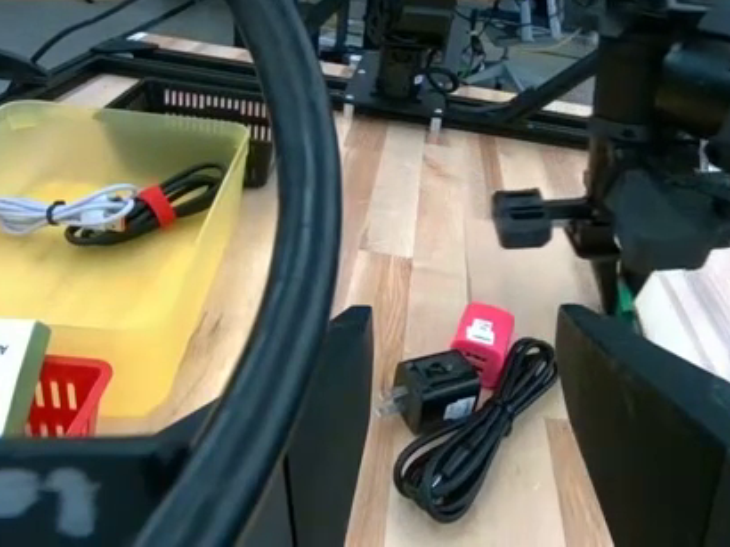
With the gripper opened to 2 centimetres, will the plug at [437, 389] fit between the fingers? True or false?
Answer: False
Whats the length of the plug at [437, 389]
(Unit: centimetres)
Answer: 5.5 centimetres
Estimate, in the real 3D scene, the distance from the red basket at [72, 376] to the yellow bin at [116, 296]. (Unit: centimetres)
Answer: 13.3 centimetres
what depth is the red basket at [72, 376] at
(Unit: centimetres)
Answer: 24.9 centimetres
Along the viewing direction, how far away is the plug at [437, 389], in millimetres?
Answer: 308 millimetres
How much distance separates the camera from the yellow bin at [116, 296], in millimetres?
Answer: 372 millimetres
